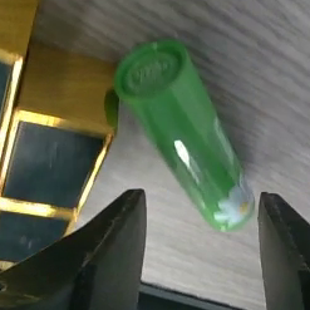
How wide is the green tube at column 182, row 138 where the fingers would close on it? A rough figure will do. 0.02m
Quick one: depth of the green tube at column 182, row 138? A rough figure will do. 0.12m
